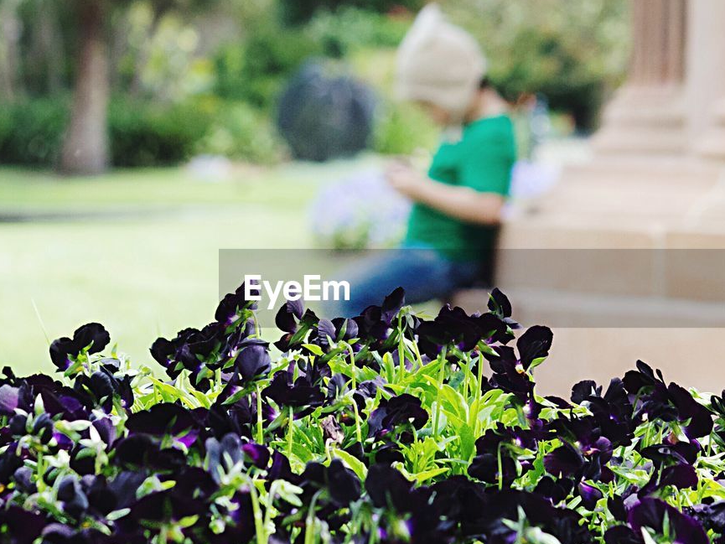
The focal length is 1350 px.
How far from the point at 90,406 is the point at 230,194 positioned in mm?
16500

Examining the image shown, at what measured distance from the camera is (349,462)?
159 cm

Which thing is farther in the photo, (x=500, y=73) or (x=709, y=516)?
(x=500, y=73)

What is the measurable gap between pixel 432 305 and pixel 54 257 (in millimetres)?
6647

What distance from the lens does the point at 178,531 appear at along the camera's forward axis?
4.25ft

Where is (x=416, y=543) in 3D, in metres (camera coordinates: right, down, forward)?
(0.05, 0.26, 1.29)

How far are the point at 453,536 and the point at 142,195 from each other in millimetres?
17122

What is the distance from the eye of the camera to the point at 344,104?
25.0 meters

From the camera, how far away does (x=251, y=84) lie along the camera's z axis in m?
30.4

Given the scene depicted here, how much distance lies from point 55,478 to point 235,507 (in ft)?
0.92

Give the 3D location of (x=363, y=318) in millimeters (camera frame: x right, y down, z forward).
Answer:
(1, 69, 2003)

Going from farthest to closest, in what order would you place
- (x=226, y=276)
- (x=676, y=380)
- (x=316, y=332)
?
(x=226, y=276) > (x=676, y=380) > (x=316, y=332)

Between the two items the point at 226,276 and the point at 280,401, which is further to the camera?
the point at 226,276

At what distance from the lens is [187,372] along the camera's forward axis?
242 centimetres

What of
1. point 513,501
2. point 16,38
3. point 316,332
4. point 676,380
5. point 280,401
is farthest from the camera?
point 16,38

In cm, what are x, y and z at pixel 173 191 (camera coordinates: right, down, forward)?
(-262, -112, 1888)

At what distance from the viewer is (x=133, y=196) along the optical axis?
59.2 feet

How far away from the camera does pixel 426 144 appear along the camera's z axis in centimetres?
2337

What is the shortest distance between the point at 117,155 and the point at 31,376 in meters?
23.9

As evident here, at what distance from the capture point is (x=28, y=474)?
147 centimetres

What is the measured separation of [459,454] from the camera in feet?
5.82

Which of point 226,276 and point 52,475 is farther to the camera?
point 226,276

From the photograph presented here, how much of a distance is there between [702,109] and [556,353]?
0.87 meters
